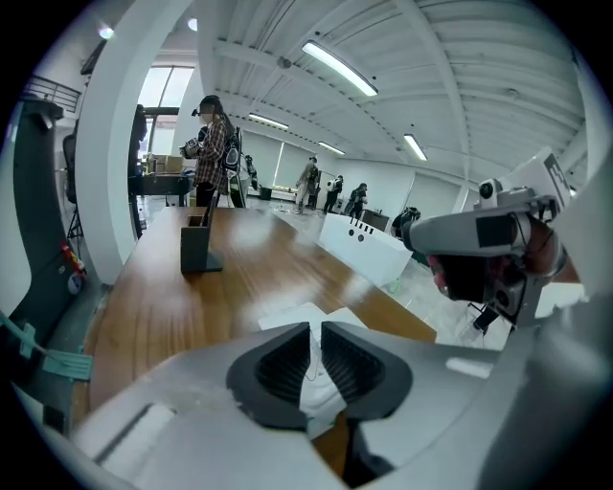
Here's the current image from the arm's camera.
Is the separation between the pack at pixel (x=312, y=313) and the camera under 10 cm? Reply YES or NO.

NO.

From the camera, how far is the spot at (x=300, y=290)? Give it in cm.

Roughly 30.5 cm.

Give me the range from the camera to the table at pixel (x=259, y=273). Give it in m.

Roughly 0.319 m.

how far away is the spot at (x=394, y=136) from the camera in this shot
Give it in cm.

Roughly 272.2 cm.

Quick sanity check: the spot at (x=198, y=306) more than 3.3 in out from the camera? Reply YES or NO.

YES.

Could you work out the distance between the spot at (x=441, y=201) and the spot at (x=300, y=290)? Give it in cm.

Roughly 503.7 cm.

